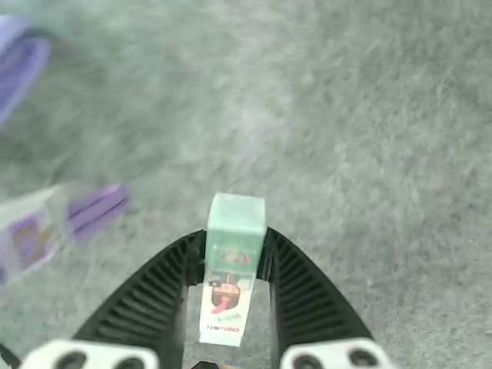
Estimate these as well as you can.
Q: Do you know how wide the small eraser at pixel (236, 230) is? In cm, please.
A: 1.8 cm
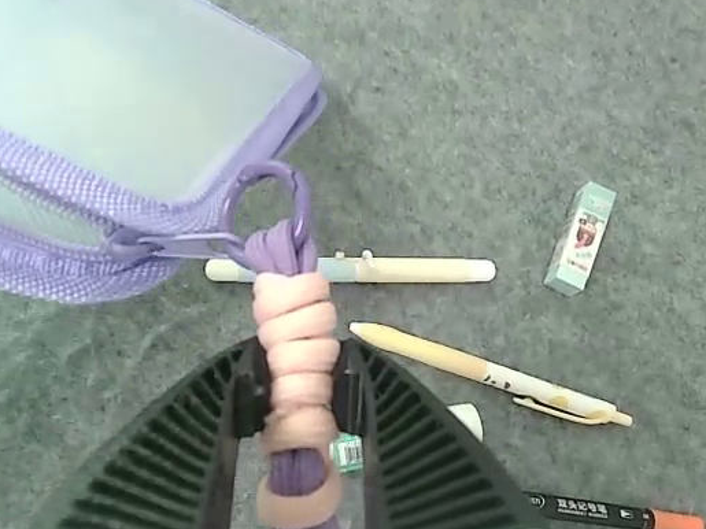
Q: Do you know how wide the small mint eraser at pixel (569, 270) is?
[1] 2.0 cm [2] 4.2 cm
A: [1]
